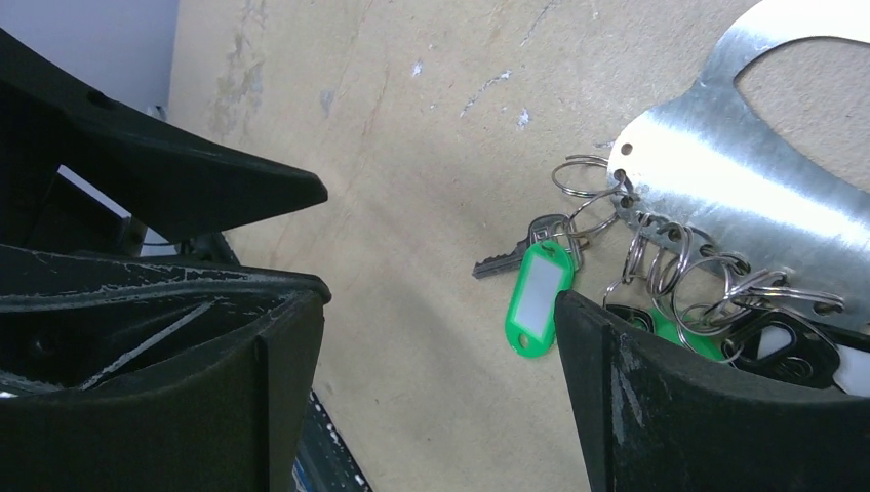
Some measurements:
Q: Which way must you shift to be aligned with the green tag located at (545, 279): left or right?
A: right
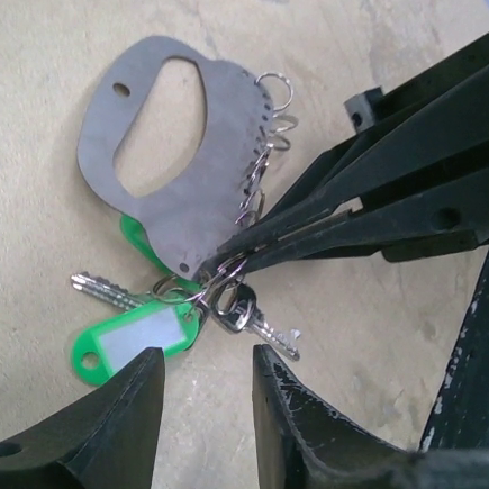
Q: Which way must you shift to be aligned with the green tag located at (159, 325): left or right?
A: left
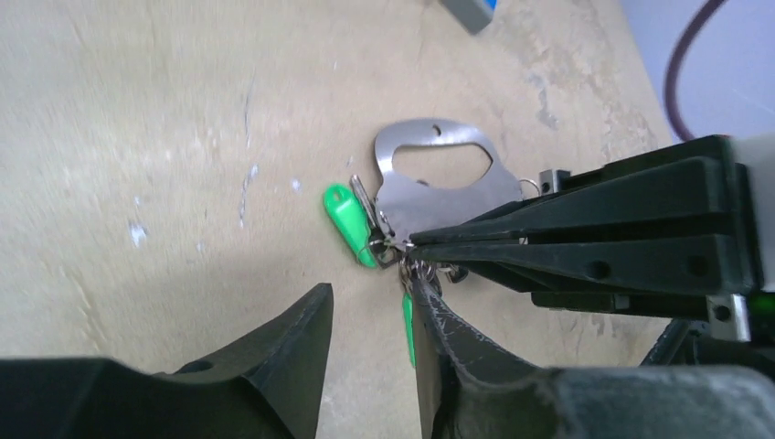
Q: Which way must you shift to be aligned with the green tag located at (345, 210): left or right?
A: left
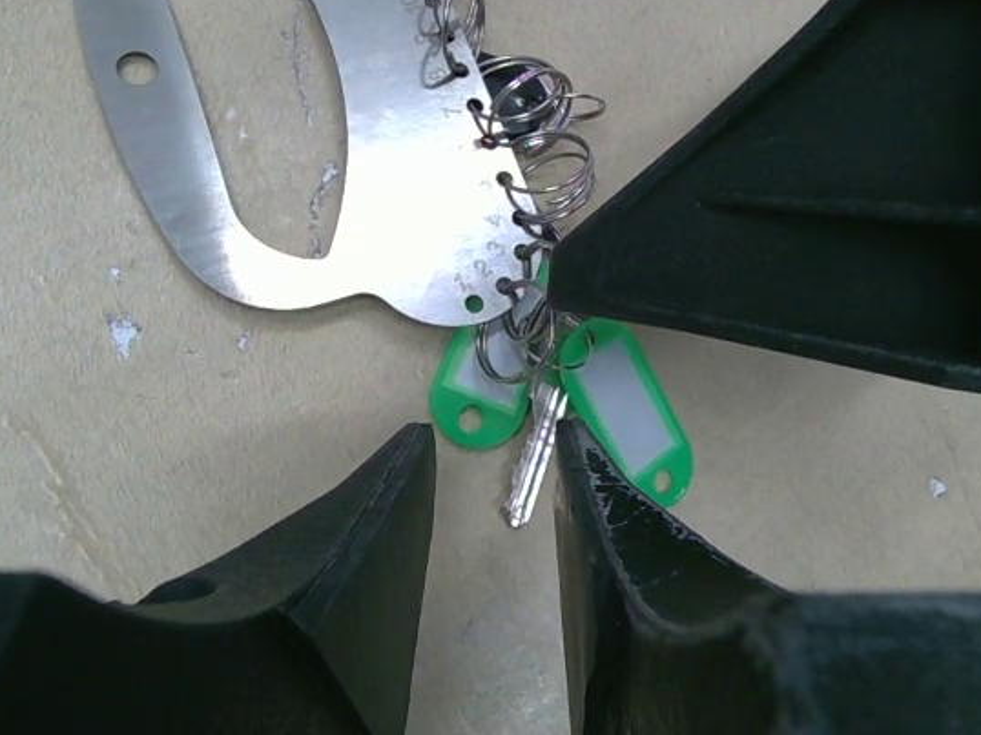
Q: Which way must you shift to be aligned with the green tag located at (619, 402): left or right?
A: right
